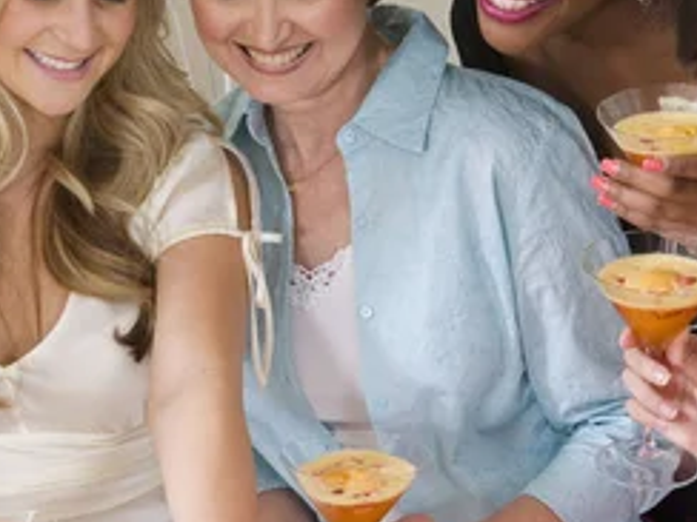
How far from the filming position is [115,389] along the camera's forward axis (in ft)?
7.75

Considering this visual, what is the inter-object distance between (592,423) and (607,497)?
3.6 inches

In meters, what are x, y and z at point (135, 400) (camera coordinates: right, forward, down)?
(-0.24, 2.38, 0.16)

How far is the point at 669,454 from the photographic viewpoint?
2.48 m

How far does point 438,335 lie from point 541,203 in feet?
0.64

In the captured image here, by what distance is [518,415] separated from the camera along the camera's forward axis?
256cm

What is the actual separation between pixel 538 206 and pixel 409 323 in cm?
20

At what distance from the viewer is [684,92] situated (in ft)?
8.11

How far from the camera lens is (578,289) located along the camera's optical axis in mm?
2457

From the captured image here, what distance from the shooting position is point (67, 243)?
2.36 meters

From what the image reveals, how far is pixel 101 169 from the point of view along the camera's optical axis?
2422 mm

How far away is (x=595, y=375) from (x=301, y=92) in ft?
1.57

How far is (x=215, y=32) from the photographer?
2.43 metres

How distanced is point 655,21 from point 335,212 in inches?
17.6

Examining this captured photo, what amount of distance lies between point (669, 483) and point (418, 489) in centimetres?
30

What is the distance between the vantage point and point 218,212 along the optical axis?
2390mm

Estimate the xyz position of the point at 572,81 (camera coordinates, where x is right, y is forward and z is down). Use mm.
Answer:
(285, 2675, -229)

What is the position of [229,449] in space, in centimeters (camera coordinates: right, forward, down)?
(-13, 230, 21)
